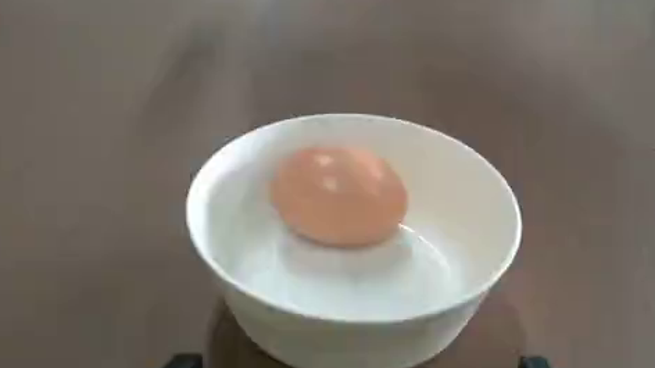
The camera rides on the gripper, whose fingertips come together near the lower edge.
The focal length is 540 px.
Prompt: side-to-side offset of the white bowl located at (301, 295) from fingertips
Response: left: 0.027 meters

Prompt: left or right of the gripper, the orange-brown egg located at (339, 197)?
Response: left

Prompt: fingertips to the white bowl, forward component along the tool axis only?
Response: about 0.047 meters

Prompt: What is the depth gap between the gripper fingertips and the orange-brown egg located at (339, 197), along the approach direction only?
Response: about 0.057 meters

